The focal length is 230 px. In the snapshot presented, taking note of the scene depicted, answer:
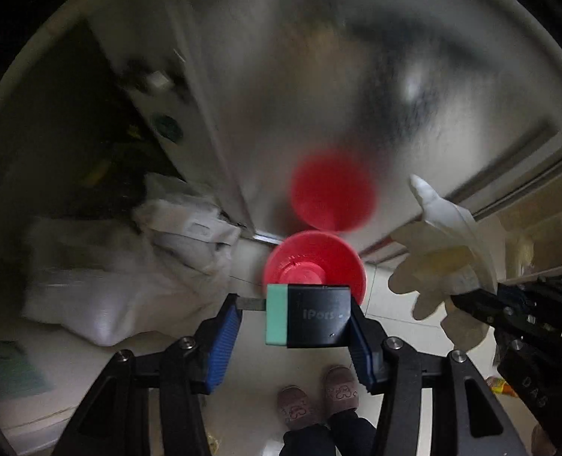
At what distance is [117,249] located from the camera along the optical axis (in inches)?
11.44

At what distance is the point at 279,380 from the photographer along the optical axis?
0.580 m

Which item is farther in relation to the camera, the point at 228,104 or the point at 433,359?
the point at 228,104

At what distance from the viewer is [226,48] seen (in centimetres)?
14.6

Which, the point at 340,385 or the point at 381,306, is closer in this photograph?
the point at 340,385

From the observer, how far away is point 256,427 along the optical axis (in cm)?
51.9

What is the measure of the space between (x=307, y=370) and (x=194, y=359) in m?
0.657

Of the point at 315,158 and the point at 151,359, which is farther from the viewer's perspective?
the point at 315,158

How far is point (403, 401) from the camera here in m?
0.044

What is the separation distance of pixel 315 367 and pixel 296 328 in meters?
0.636

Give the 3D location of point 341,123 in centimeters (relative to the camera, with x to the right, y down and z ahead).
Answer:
(5.9, -10.5, 20.5)

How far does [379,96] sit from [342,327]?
6.98 inches

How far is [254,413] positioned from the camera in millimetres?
539

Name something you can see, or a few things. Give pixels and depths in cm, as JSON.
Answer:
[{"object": "tiled floor", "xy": [244, 410], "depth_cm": 54.2}, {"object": "steel door", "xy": [304, 81], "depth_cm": 16.7}]

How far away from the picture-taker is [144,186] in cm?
35.3

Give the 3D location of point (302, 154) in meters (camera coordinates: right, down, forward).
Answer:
(0.026, -0.091, 0.275)

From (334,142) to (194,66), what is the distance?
170mm

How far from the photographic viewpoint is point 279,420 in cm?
53.2
